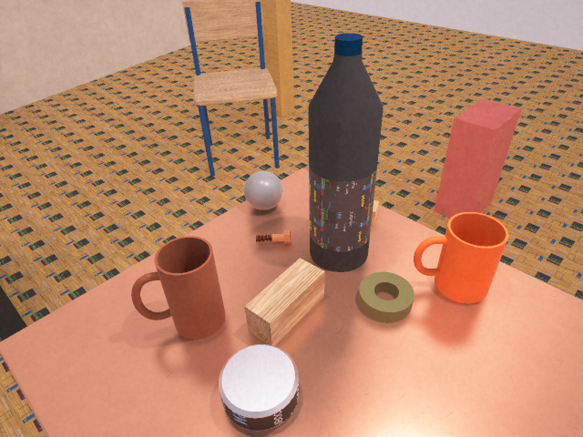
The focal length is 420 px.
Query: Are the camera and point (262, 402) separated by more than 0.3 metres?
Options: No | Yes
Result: Yes
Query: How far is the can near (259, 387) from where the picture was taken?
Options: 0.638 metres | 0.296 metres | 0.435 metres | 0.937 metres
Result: 0.435 metres
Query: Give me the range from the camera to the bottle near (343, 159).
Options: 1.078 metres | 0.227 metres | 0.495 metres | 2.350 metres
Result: 0.495 metres
